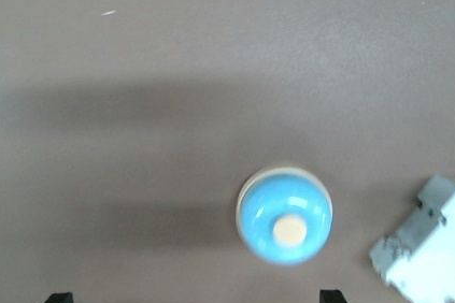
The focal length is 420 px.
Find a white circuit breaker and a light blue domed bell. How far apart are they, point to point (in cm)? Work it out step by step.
White circuit breaker: at (444, 257), depth ≈ 25.6 cm
Light blue domed bell: at (284, 203), depth ≈ 25.6 cm
Difference across the image ≈ 10.5 cm
Depth difference = 25.6 - 25.6 = 0.0 cm
Distance = sqrt(difference across the image^2 + depth difference^2) = sqrt(10.5^2 + 0.0^2) = 10.5 cm
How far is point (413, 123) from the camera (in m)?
0.277
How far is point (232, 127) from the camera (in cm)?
28.2
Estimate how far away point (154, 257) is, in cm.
29.8
